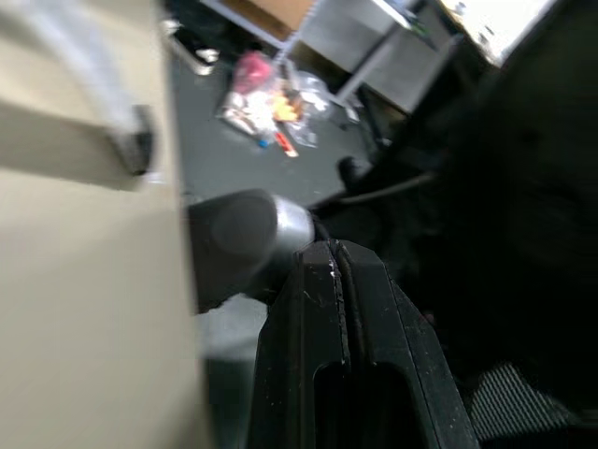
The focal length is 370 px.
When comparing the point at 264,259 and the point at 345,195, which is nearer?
the point at 264,259

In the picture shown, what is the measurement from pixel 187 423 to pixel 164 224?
0.210 feet

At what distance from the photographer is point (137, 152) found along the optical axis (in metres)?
0.127

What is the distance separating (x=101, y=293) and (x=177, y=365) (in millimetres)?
30

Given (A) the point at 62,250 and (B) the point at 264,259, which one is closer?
(A) the point at 62,250

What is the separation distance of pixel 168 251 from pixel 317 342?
7.8 cm

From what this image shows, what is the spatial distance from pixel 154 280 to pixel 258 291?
0.204m

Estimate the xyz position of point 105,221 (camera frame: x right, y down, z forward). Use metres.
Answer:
(-0.061, -0.001, 0.115)

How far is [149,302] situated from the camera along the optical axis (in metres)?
0.108

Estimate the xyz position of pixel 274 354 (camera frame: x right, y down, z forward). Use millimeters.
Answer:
(-4, 22, 61)

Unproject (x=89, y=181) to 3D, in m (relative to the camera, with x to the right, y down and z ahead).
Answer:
(-0.069, -0.014, 0.118)

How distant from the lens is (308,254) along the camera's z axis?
0.083 m

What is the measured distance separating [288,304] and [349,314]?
0.012 metres

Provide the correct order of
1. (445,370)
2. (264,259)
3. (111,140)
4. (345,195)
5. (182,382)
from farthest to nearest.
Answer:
(345,195)
(264,259)
(111,140)
(182,382)
(445,370)

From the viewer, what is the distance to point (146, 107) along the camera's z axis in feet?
0.484

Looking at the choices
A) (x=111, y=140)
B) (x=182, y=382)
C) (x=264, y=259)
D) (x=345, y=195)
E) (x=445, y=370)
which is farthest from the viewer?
(x=345, y=195)

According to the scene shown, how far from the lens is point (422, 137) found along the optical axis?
1.510 ft

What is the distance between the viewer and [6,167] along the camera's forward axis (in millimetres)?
105

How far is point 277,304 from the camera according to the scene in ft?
0.231

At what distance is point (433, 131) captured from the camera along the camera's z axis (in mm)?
447

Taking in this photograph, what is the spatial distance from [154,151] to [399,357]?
0.357 feet

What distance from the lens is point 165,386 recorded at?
0.323 ft

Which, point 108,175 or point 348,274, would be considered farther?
point 108,175
